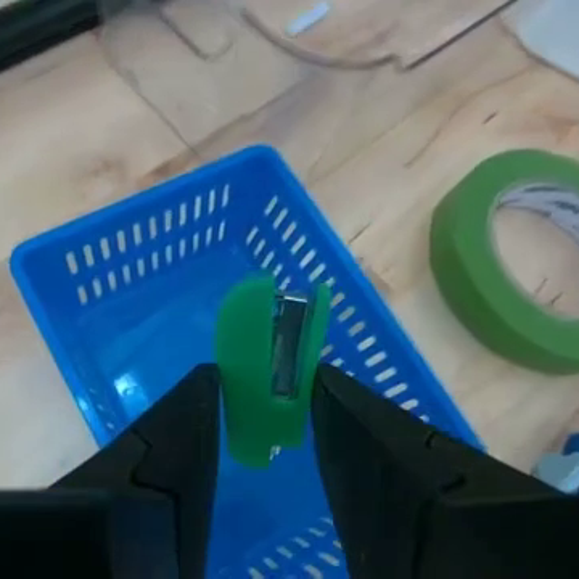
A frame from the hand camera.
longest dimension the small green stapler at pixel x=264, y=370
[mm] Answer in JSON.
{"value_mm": 35}
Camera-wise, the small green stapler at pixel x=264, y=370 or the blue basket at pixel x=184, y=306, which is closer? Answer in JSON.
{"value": "small green stapler"}
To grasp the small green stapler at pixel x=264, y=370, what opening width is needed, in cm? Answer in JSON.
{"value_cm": 1.9}
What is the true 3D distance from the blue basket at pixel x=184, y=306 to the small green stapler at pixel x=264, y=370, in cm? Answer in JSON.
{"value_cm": 14.0}
